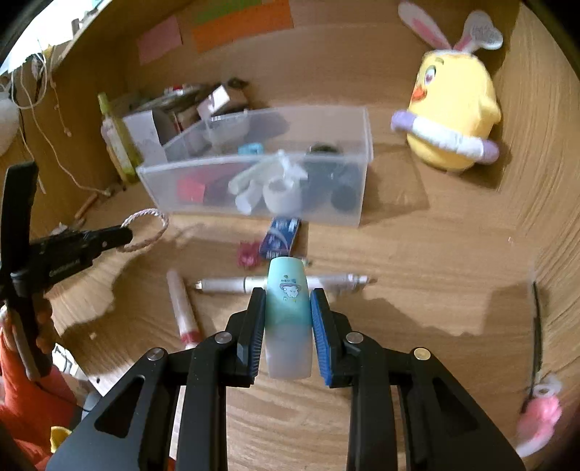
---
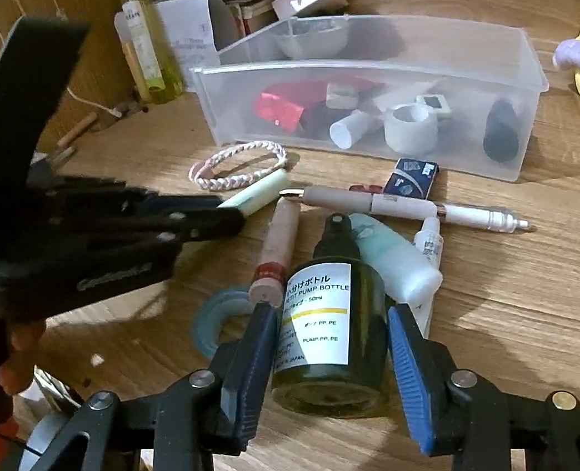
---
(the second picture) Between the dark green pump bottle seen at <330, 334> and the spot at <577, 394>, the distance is 4.5 inches.
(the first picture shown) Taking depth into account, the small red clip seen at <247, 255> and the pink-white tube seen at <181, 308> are 2.8 inches apart.
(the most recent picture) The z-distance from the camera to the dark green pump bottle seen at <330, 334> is 4.1 inches.
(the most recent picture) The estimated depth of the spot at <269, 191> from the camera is 8.5 inches.
